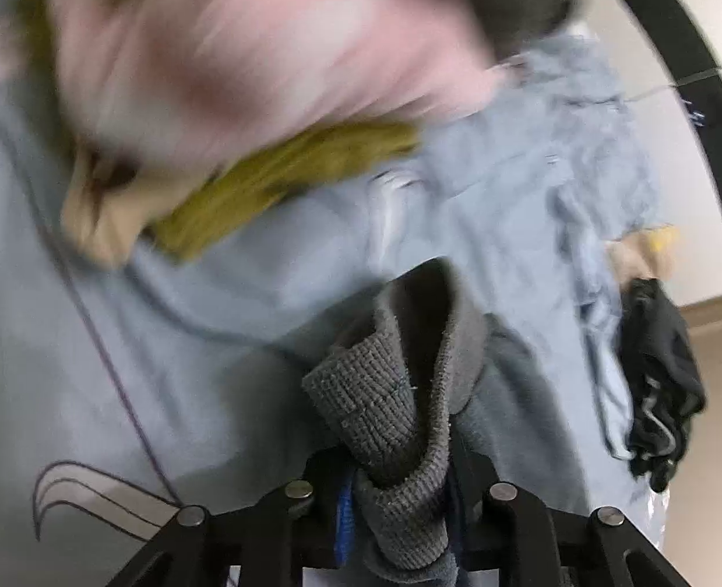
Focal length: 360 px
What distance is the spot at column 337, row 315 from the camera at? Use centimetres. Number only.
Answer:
18.9
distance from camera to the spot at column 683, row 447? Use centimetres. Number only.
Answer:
32.6
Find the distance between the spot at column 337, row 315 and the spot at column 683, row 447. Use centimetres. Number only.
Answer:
54.7
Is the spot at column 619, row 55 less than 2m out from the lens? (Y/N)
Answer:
Y
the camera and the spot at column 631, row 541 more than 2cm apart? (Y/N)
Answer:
Y
